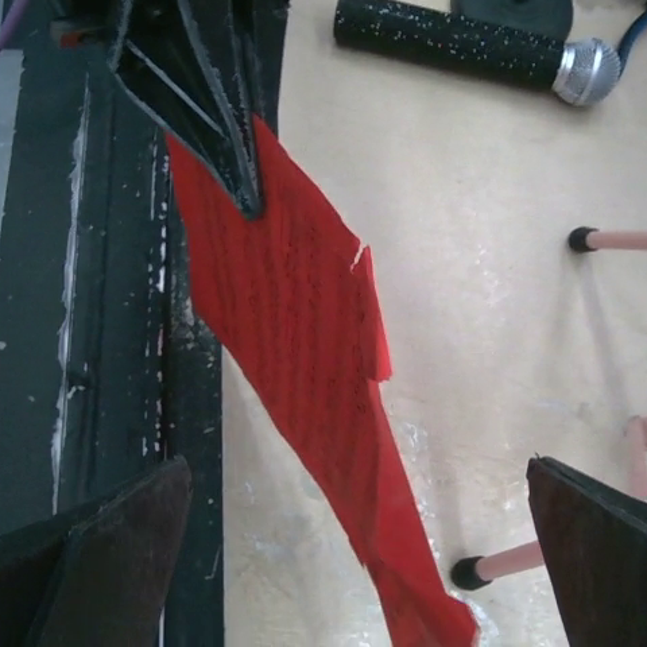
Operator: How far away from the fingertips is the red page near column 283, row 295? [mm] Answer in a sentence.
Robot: The gap between the jaw tips and the red page near column 283, row 295 is about 120 millimeters.
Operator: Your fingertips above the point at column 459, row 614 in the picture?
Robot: Yes.
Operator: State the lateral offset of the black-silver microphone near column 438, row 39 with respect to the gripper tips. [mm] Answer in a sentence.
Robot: The lateral offset of the black-silver microphone near column 438, row 39 from the gripper fingertips is 64 millimeters right.
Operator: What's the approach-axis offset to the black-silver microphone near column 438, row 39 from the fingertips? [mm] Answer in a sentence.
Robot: The approach depth from the fingertips to the black-silver microphone near column 438, row 39 is about 414 millimeters.
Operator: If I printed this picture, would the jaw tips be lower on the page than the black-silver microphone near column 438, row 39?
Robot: Yes.
